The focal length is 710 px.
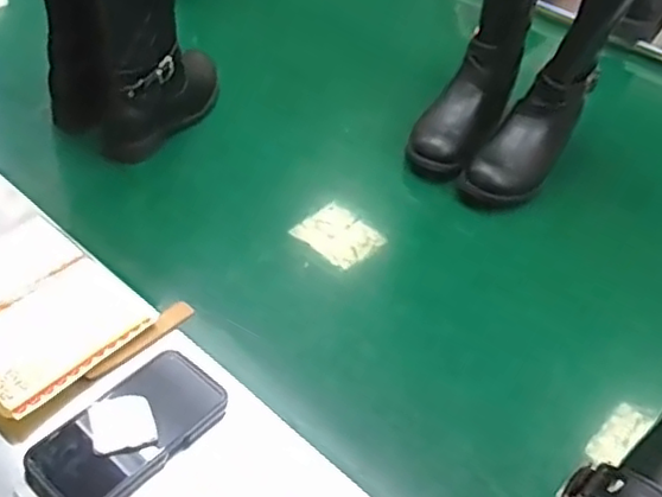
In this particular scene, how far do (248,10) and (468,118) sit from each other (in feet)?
2.316

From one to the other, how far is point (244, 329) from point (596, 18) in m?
0.479

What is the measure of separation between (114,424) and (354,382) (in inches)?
9.62

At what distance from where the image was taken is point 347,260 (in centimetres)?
78.8

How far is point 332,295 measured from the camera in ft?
2.461

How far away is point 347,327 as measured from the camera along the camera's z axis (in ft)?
2.395

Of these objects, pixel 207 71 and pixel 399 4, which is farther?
pixel 399 4

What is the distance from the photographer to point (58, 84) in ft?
2.798

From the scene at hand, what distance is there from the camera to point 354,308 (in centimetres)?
75.0

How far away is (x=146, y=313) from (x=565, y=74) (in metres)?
0.541

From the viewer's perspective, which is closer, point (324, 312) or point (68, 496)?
point (68, 496)

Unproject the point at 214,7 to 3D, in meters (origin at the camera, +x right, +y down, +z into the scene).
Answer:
(-0.235, -0.469, 1.428)

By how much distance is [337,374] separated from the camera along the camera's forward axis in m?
0.689

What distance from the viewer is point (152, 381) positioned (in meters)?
0.574

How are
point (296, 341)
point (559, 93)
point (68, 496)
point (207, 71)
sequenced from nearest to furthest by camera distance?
point (68, 496) < point (296, 341) < point (559, 93) < point (207, 71)

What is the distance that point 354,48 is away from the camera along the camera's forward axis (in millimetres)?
1544

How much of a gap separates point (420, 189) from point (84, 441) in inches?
21.77

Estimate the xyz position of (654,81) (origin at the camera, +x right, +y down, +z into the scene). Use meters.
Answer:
(0.486, -0.251, 1.241)

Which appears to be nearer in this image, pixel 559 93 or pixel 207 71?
pixel 559 93

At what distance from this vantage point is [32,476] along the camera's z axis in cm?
50.2

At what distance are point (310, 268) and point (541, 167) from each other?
1.050 feet

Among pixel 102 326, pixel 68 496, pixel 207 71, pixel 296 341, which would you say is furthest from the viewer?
pixel 207 71

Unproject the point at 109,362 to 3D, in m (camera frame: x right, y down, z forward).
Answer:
(-0.195, 0.100, 0.597)
